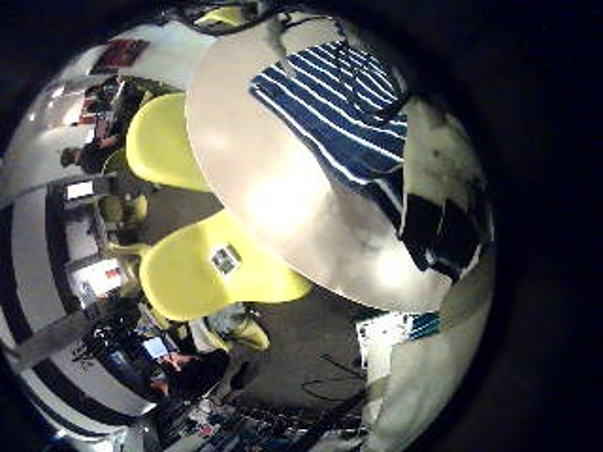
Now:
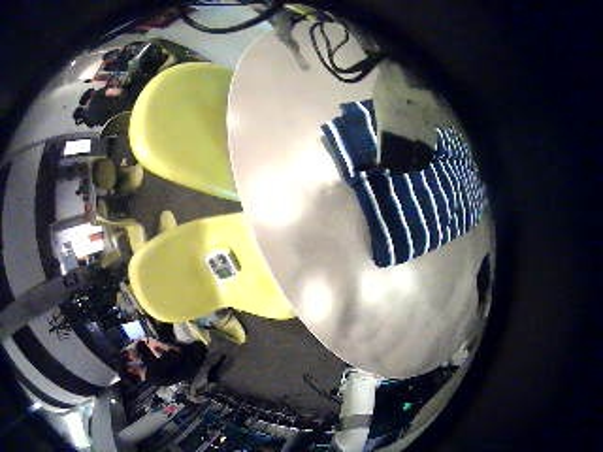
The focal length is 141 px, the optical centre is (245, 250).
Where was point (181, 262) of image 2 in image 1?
[187, 263]
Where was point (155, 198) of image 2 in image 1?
[162, 223]
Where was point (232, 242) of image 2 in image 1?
[229, 236]
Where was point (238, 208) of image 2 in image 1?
hidden
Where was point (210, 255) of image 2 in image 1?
[211, 253]
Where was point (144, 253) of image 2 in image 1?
[150, 256]
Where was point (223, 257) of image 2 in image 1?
[223, 251]
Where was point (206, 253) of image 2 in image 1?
[207, 251]
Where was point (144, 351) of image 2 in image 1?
[166, 366]
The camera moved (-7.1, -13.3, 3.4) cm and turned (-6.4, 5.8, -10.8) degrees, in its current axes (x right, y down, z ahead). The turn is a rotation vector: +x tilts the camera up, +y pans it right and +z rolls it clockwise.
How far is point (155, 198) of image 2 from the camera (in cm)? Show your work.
Match in image 1: (162, 223)
Lens distortion: too large to triangulate
Depth ~ 167.0 cm
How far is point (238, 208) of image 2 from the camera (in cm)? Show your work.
Match in image 1: hidden, so can't triangulate
Depth ~ 110.0 cm
